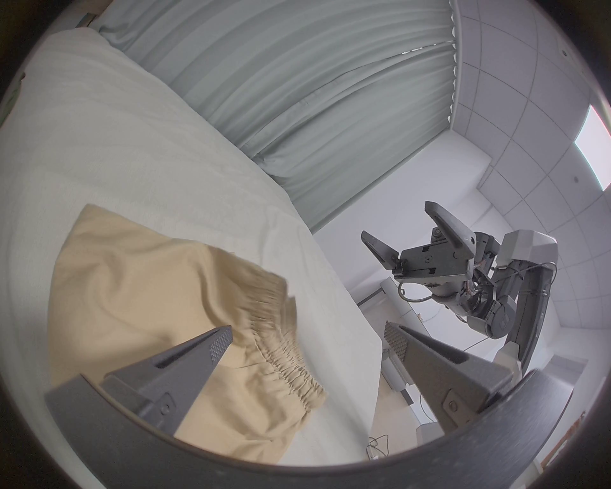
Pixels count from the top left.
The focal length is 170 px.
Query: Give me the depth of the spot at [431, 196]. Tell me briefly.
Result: 1.71 m or so.
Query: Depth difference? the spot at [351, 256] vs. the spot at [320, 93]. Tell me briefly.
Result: Approximately 1.17 m.
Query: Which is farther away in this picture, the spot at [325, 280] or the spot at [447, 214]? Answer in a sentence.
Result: The spot at [325, 280], it's more distant.
